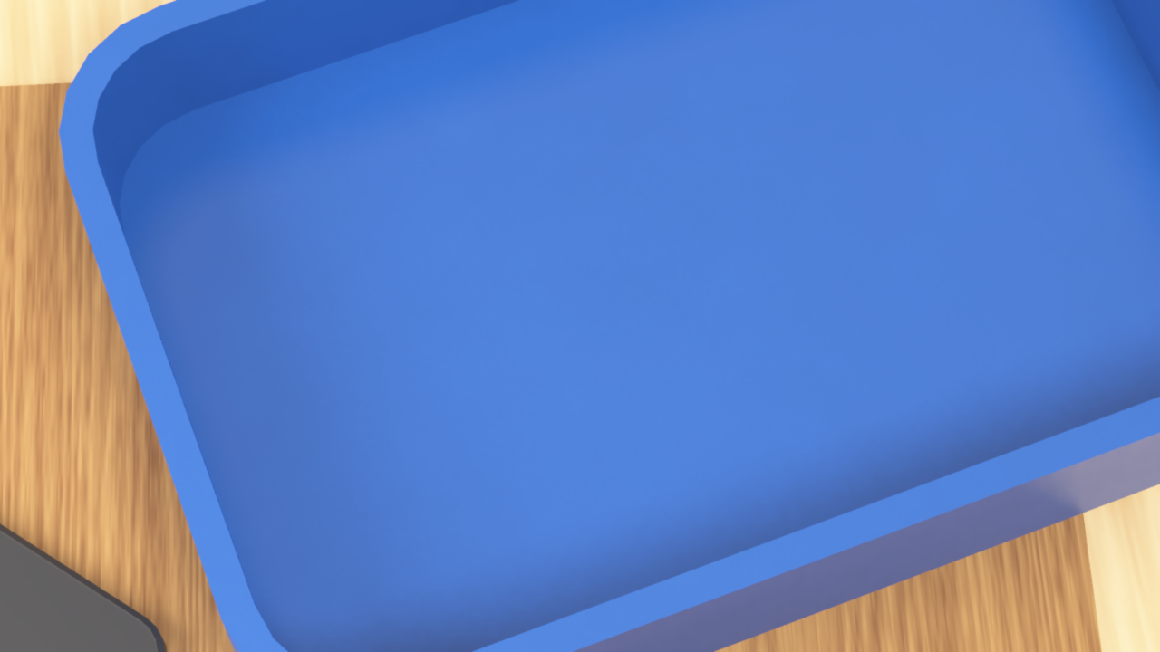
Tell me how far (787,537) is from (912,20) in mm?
157

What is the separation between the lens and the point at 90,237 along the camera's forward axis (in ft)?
2.016

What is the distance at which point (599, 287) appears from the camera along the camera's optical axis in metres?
0.652

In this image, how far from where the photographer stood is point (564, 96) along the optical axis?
672mm

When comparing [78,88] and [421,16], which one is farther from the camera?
[421,16]

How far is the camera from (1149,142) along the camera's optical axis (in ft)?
2.188

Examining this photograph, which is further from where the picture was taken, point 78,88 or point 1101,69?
point 1101,69

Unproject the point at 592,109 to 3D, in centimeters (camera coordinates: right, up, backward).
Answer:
(0.3, 5.3, -67.1)

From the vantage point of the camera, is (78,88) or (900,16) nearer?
(78,88)

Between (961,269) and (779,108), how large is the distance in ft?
0.197

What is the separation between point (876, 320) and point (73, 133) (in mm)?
191

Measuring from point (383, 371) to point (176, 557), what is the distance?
0.064 metres

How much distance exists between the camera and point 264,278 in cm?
65.3

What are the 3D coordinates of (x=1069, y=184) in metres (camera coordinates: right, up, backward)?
(0.118, 0.034, -0.663)

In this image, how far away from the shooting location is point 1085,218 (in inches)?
25.94

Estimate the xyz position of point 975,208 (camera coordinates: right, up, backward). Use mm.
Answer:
(95, 28, -660)

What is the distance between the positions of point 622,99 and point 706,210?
3.6 centimetres

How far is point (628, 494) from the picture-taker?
0.632 meters

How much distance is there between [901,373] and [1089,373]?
44 mm

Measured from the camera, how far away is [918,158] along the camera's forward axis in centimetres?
66.5

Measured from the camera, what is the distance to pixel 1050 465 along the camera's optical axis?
1.946ft
